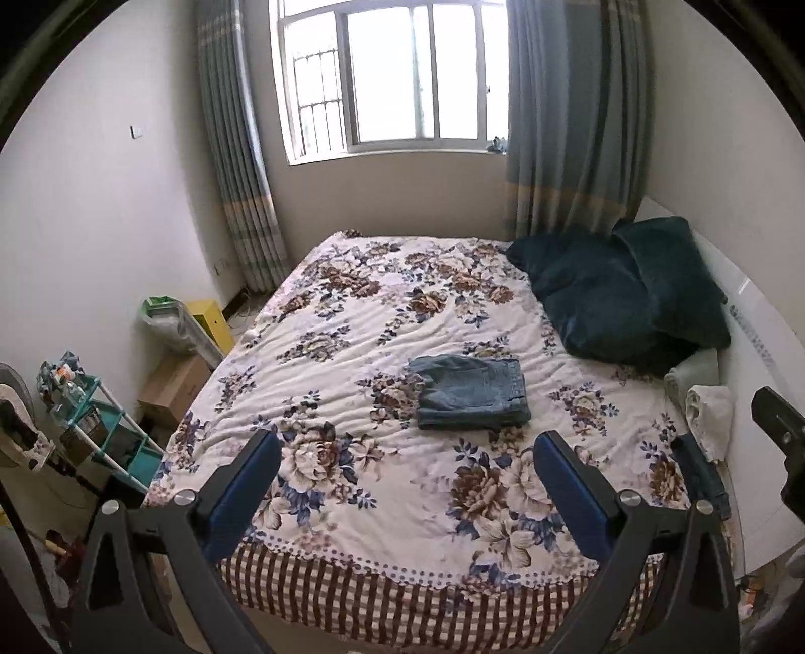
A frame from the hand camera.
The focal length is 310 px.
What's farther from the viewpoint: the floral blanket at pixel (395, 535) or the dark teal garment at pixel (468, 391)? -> the dark teal garment
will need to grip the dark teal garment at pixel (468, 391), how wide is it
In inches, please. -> 11.3 inches
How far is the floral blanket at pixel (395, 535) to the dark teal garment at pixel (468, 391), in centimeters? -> 43.3 centimeters
